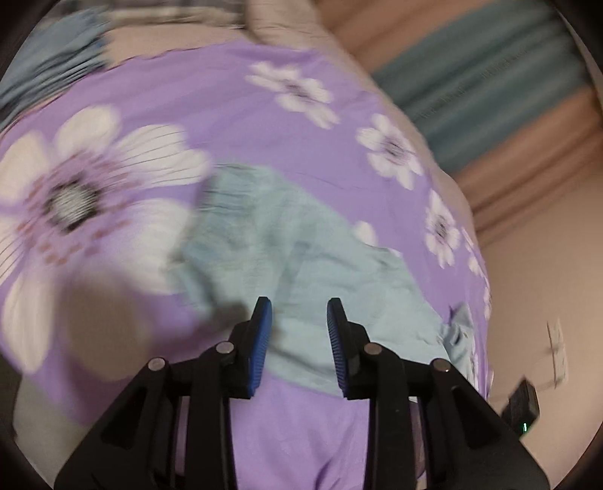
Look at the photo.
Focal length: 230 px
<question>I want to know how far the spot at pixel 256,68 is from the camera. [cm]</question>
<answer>About 36 centimetres</answer>
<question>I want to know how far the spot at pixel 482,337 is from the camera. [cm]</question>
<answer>About 65 centimetres</answer>
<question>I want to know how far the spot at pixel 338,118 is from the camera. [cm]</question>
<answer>About 52 centimetres</answer>
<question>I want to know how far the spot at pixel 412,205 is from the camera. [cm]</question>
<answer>About 55 centimetres</answer>
